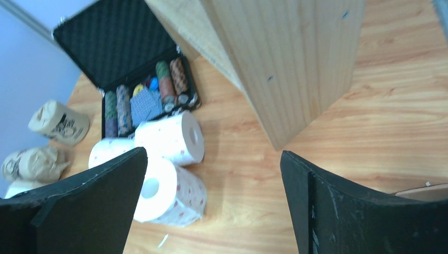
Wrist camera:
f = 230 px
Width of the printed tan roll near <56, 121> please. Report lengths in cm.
10.1 cm.
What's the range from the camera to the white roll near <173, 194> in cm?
37.6 cm.
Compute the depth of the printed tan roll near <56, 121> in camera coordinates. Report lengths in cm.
64.0 cm.
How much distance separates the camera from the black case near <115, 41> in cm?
65.5 cm.
